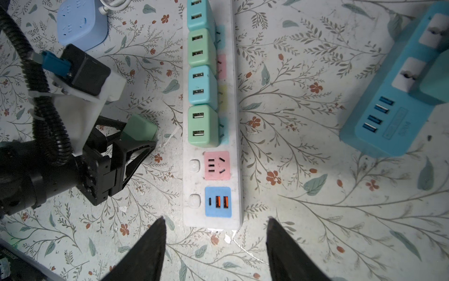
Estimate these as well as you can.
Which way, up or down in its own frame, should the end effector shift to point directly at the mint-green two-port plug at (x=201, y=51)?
up
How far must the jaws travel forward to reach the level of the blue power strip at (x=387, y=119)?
about 9.0cm
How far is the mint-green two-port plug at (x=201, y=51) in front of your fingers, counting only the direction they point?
about 13.7cm
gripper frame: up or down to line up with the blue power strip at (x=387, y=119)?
up
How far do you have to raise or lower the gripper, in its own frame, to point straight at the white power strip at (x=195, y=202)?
7.5cm down
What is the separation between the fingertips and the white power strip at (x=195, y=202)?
about 11.5cm
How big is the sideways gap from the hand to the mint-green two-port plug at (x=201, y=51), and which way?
1.3cm left
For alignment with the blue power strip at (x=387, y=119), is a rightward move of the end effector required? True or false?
true
